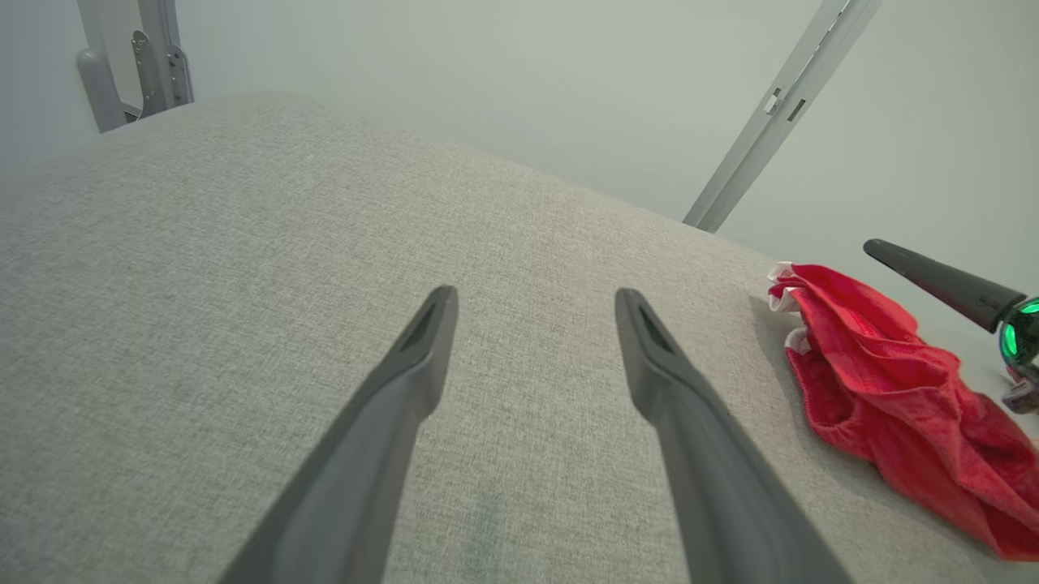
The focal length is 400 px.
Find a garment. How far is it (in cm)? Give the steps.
Pixel: (885, 381)
Edges: (873, 464), (951, 352)
Size in the image = √((951 - 873)² + (464 - 352)²) = 136 px
True size ≈ 7.5 cm
Distance from the camera = focal length × true size / size in the image = 400 × 7.5 / 136 = 22.1 cm
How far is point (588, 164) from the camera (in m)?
0.702
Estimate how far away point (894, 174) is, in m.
0.639
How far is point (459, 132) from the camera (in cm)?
70.1
